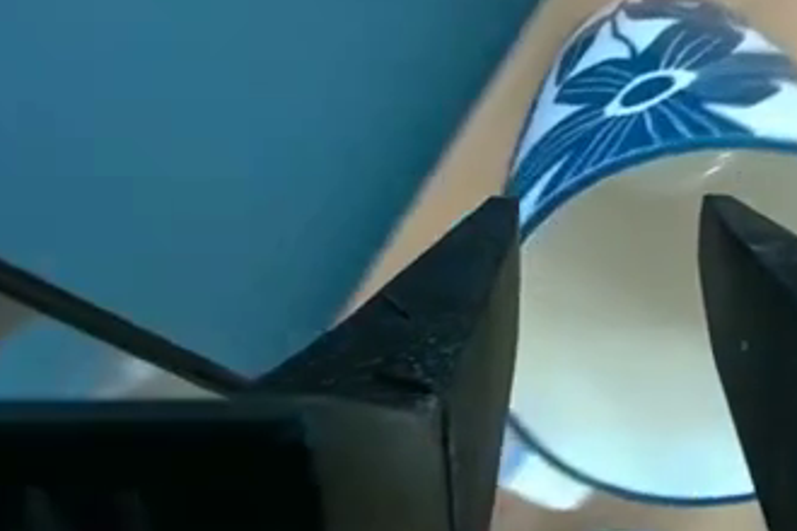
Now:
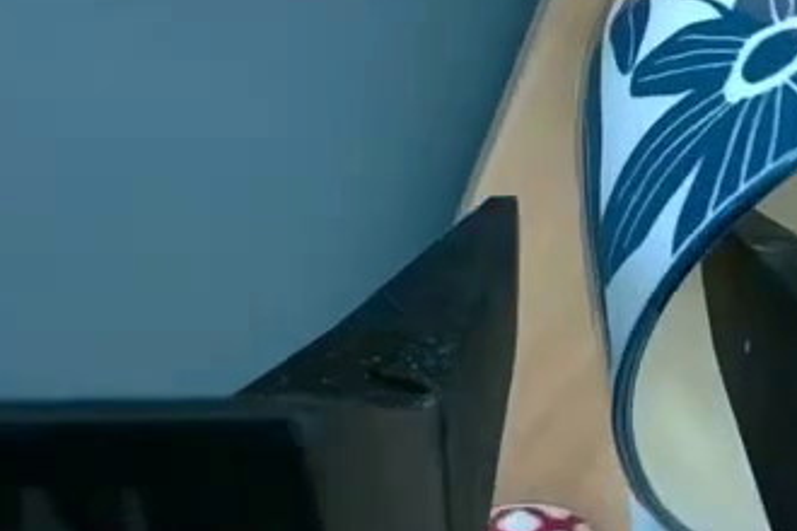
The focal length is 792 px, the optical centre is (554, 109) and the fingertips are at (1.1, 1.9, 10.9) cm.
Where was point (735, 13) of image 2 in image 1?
[639, 57]
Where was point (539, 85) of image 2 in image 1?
[505, 97]
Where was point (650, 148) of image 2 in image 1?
[541, 138]
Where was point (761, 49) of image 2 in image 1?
[641, 86]
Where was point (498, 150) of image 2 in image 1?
[462, 143]
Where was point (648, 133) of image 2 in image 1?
[552, 128]
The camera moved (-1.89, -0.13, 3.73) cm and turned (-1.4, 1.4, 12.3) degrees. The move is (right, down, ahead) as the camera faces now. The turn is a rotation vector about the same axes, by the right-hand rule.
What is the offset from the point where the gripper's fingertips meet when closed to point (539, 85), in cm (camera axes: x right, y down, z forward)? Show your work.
Same point in image 1: (505, 97)
Lens distortion: small
Corrected for the turn = (505, 97) rotated by (1.4, -1.4, -12.3) degrees = (482, 91)
Parallax in x = 482 - 539 = -57 px
Pixels from centre = 482 - 554 = -72 px
Depth = (focal length * move right - pixels from centre * move ahead) / parallax = (792 * (-1.89) - (-72) * 3.73) / (-57) = (-1496.88 - (-268.56)) / (-57) = -1228.32 / (-57) = 21.5 cm
Right of the camera = (x - centre x) * depth / focal length = (539 - 554) * 21.5 / 792 = -0.4 cm
Down from the camera = (y - centre y) * depth / focal length = (85 - 109) * 21.5 / 792 = -0.7 cm
From the fingertips = (right, down, depth) - fingertips = (-0.4, -0.7, 21.5) - (1.1, 1.9, 10.9) = (-1.5, -2.6, 10.6) cm
Would closing now pinch that exact spot? no
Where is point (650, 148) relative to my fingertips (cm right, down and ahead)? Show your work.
Same point in image 1: (541, 138)
Lens distortion: small
Corrected for the turn = (541, 138) rotated by (1.4, -1.4, -12.3) degrees = (526, 123)
Parallax in x = 526 - 650 = -124 px
Pixels from centre = 526 - 554 = -28 px
Depth = (focal length * move right - pixels from centre * move ahead) / parallax = (792 * (-1.89) - (-28) * 3.73) / (-124) = (-1496.88 - (-104.44)) / (-124) = -1392.44 / (-124) = 11.2 cm
Right of the camera = (x - centre x) * depth / focal length = (650 - 554) * 11.2 / 792 = 1.4 cm
Down from the camera = (y - centre y) * depth / focal length = (148 - 109) * 11.2 / 792 = 0.6 cm
From the fingertips = (right, down, depth) - fingertips = (1.4, 0.6, 11.2) - (1.1, 1.9, 10.9) = (0.3, -1.3, 0.3) cm
Would closing now pinch that exact spot? maybe
